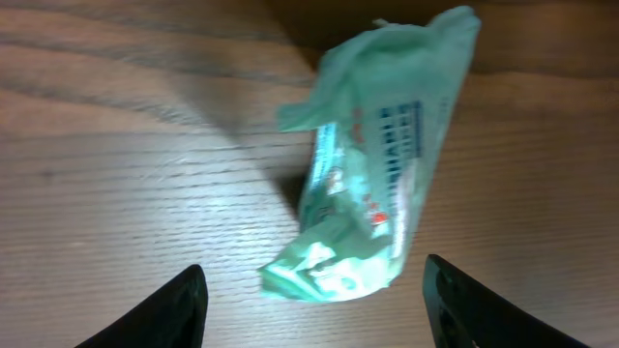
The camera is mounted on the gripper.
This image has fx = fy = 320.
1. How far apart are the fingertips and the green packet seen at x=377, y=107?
~5.7 cm.
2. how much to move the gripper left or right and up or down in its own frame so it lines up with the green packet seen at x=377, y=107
Right by 2.0 cm, up by 5.1 cm.
